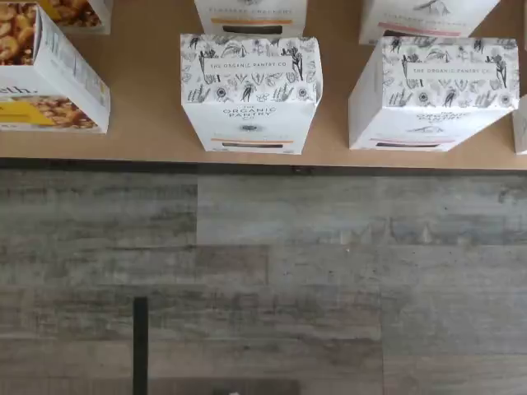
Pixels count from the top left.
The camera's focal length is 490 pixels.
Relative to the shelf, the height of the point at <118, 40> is 0.000 metres.
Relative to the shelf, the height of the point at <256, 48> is 0.189 metres.
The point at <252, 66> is 0.188 metres above the shelf.
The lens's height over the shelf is 0.600 metres.
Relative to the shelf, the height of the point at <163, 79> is 0.000 metres.
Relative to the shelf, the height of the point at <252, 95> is 0.183 metres.
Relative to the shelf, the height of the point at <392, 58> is 0.183 metres.
